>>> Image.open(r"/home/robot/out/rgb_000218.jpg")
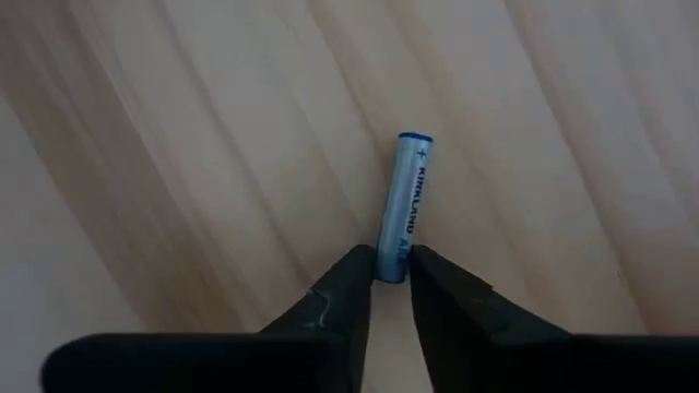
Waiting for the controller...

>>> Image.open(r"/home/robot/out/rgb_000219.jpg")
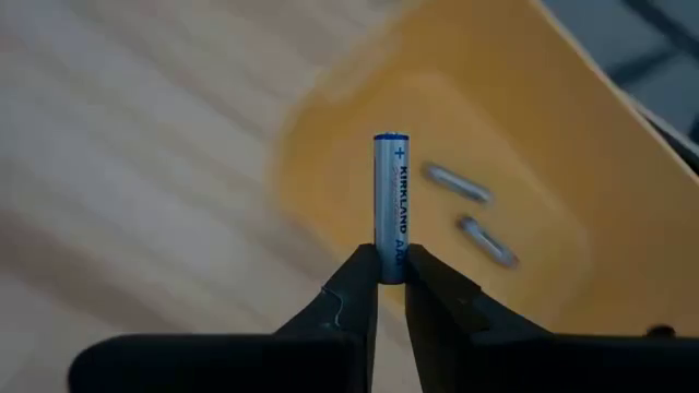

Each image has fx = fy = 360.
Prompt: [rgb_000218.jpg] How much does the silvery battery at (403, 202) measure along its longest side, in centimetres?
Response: It's 4.2 cm long.

